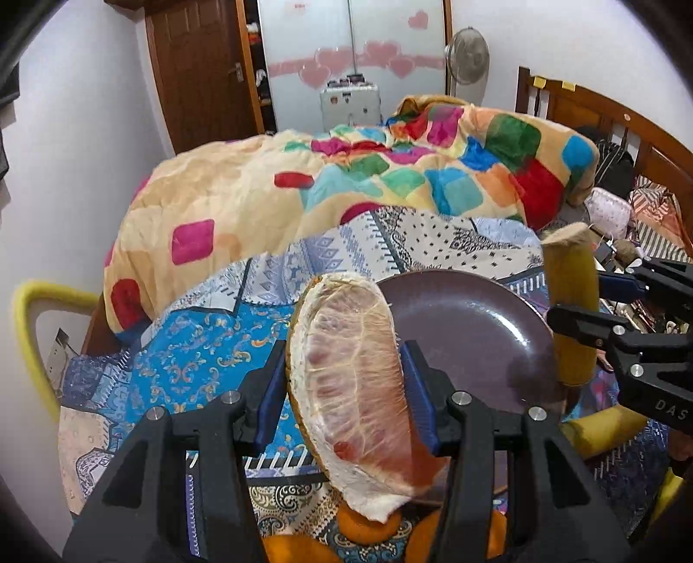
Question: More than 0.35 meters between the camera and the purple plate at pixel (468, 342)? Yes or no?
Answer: No.

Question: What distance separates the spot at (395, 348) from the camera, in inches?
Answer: 4.5 inches.

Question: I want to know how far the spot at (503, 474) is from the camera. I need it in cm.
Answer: 11.2 centimeters.

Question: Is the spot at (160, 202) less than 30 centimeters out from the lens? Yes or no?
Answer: No.

